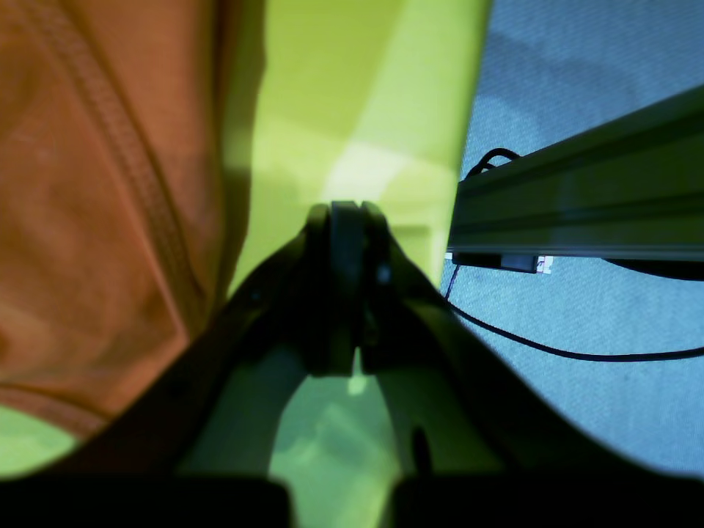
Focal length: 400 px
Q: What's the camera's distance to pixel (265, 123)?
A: Roughly 12.0 cm.
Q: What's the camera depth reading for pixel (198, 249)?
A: I'd say 11.7 cm.
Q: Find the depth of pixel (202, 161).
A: I'd estimate 11.5 cm.
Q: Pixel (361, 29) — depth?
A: Somewhere near 12.4 cm.
